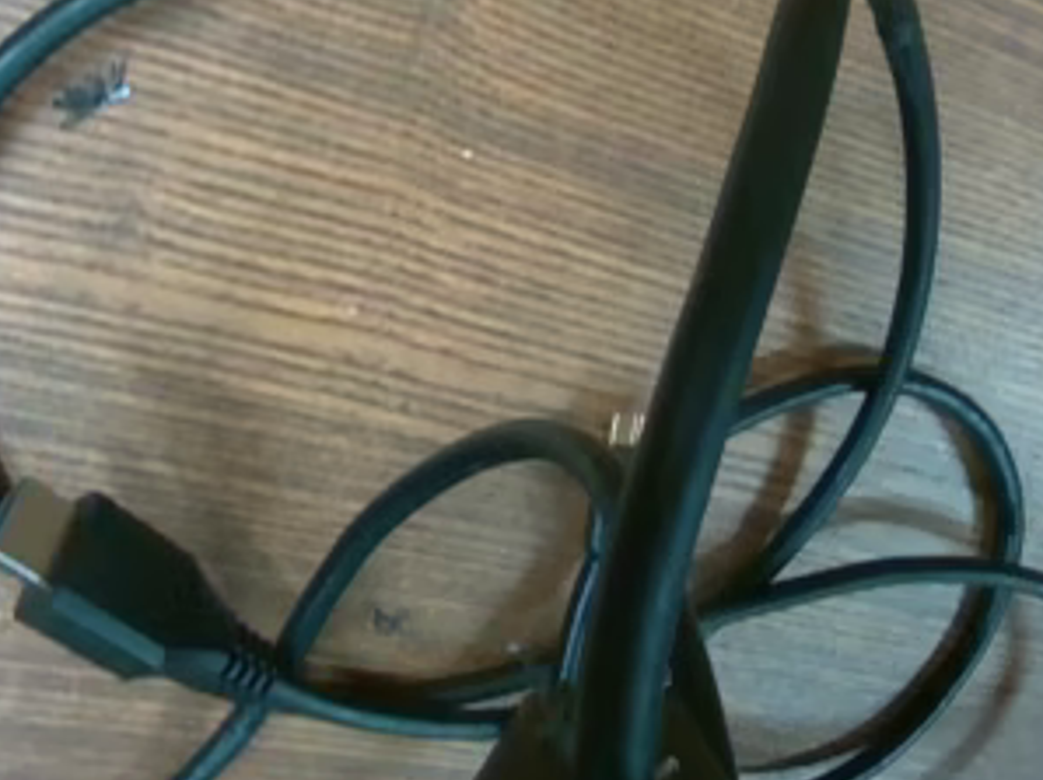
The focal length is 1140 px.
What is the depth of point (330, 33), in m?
0.183
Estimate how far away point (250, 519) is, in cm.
19.8
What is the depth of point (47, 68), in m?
0.173
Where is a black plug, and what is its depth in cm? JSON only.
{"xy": [117, 592], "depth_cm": 17.9}
